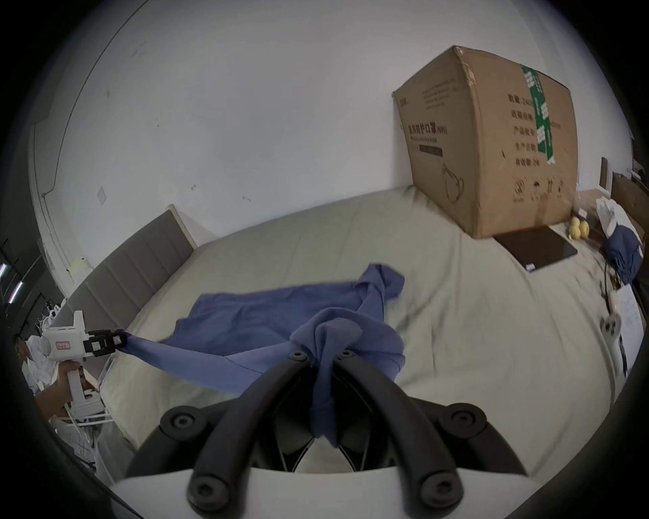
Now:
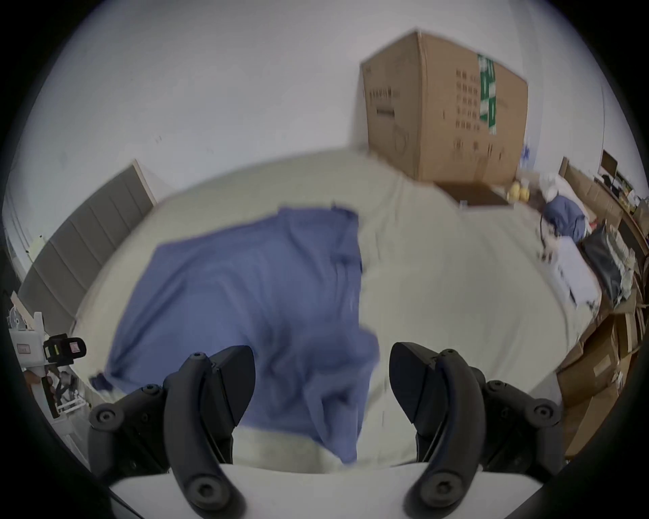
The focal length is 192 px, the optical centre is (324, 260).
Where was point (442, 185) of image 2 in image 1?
[503, 239]
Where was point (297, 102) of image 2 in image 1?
[333, 143]
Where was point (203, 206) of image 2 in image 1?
[240, 267]
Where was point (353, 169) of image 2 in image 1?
[401, 222]
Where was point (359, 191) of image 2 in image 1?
[412, 260]
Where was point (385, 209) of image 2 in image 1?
[444, 290]
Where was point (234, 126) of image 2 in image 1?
[269, 173]
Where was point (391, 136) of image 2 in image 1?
[441, 179]
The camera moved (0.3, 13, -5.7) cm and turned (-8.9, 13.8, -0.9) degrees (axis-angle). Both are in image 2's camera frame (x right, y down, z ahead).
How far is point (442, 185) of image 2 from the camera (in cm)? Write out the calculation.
Match in image 1: (503, 239)
Lens distortion: too large to triangulate
Depth ≈ 53.5 cm
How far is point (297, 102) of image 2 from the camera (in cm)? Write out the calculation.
Match in image 1: (333, 143)
Lens distortion: too large to triangulate
Depth ≈ 78.6 cm
